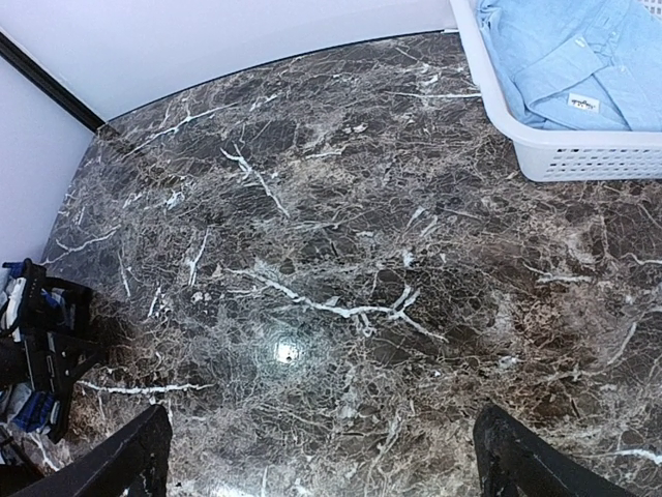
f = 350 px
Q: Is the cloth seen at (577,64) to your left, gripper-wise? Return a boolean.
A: False
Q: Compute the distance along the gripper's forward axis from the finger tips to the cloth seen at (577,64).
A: Looking down the gripper's axis, the fingertips are behind the cloth seen at (577,64) by 10.5 in.
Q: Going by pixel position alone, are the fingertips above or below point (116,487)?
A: In the picture, the fingertips are above point (116,487).
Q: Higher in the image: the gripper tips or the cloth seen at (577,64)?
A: In the image, the cloth seen at (577,64) appears higher than the gripper tips.
